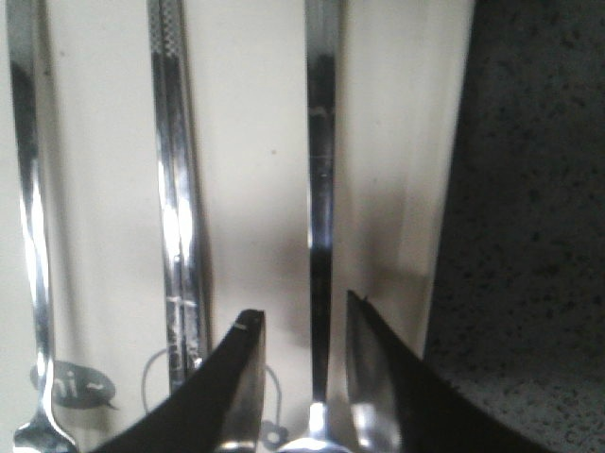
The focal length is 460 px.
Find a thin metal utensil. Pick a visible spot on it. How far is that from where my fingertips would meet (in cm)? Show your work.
Where the fingertips would meet: pixel (311, 343), depth ~ 11.7 cm
Thin metal utensil: pixel (187, 327), depth ~ 14.8 cm
Forward = object depth - fingertip depth = 14.8 - 11.7 = 3.1 cm
Right of the fingertips ~ -3.9 cm
Down from the fingertips ~ 0.4 cm
Straight-line distance = sqrt(forward**2 + right**2 + down**2) = sqrt(3.1**2 + (-3.9)**2 + 0.4**2) = 5.0 cm
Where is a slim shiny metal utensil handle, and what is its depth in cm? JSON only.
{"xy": [318, 203], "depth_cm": 13.1}
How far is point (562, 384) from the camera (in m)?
0.133
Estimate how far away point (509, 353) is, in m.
0.134
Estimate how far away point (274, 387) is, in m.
0.148
